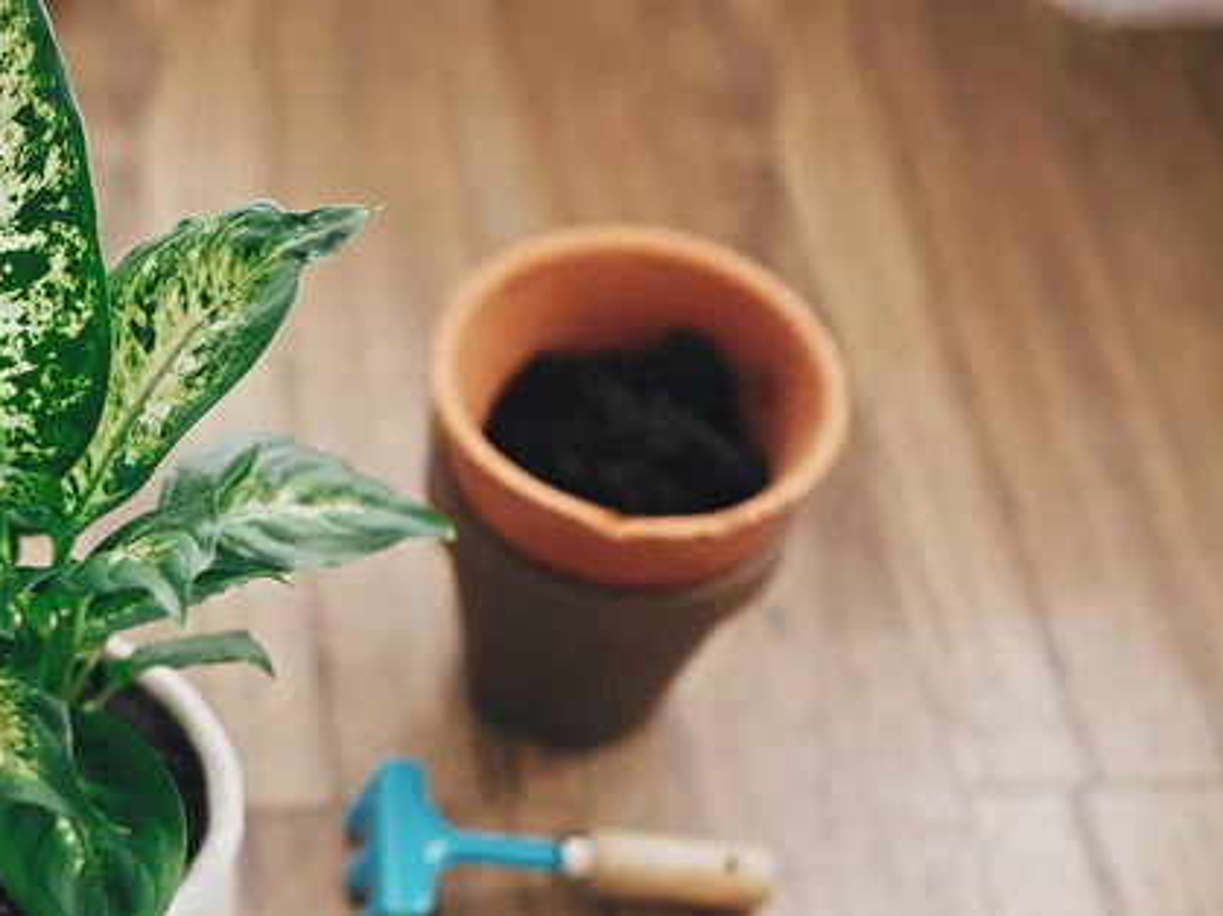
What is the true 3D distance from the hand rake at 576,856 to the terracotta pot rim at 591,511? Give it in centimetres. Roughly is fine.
14 cm
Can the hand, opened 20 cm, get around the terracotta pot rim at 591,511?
yes
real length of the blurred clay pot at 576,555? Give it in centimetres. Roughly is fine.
20 cm
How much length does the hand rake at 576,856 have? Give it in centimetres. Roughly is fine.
16 cm
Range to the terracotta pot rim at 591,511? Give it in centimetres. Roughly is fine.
109 cm
